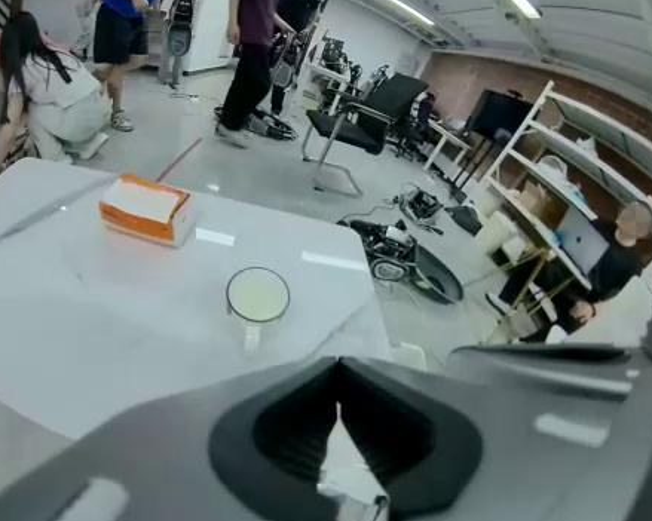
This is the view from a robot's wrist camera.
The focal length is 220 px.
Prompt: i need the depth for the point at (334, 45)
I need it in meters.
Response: 2.07

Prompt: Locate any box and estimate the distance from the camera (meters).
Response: (147, 210), 0.29 metres

